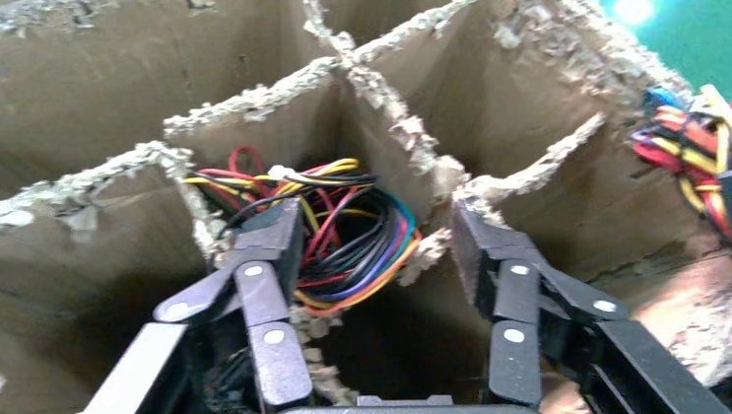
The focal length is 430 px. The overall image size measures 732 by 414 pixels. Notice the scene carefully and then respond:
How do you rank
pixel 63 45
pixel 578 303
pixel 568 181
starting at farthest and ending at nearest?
pixel 568 181, pixel 63 45, pixel 578 303

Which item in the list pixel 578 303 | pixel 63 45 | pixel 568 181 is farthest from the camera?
pixel 568 181

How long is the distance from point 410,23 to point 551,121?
0.09m

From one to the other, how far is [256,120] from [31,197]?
0.272 feet

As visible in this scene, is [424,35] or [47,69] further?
[424,35]

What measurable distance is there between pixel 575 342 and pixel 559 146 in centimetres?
11.7

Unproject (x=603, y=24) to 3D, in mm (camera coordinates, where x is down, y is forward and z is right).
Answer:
(-82, 195, 106)

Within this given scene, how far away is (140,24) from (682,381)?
0.20 m

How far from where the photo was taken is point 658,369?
8.3 cm

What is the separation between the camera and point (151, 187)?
16.3cm

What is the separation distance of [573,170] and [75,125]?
0.786ft

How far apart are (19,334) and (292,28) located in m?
0.17

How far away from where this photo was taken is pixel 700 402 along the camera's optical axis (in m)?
0.08

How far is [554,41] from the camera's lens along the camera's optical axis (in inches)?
8.20

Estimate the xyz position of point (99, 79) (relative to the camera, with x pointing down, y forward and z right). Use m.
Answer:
(-0.053, 0.171, -0.110)

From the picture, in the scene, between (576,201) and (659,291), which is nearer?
(659,291)

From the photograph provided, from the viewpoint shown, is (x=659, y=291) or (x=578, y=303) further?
(x=659, y=291)

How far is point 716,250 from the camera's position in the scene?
18.5 centimetres

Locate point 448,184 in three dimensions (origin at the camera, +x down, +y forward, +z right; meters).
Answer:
(-0.009, 0.177, 0.034)

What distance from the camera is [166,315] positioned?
9.2cm

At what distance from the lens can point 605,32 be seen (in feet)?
0.64

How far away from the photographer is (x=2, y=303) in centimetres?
14.8

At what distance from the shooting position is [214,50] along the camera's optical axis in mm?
202
